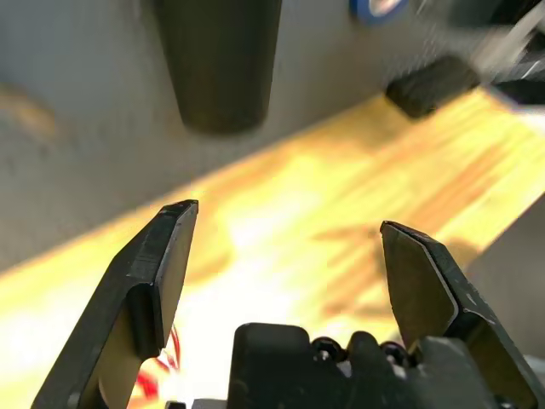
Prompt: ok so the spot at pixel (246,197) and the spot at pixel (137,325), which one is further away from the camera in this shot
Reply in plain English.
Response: Of the spot at pixel (246,197) and the spot at pixel (137,325), the more remote from the camera is the spot at pixel (246,197).

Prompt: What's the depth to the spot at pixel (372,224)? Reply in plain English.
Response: The spot at pixel (372,224) lies at roughly 428 mm from the camera.

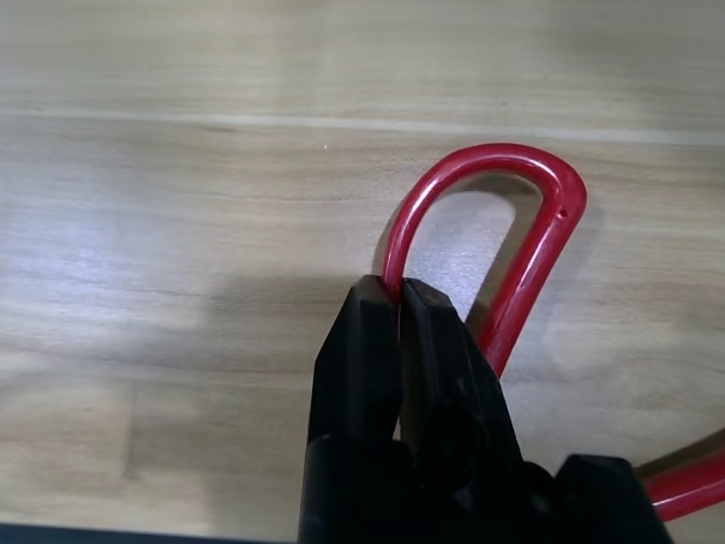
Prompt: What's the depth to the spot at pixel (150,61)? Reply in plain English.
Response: The spot at pixel (150,61) lies at roughly 150 mm from the camera.

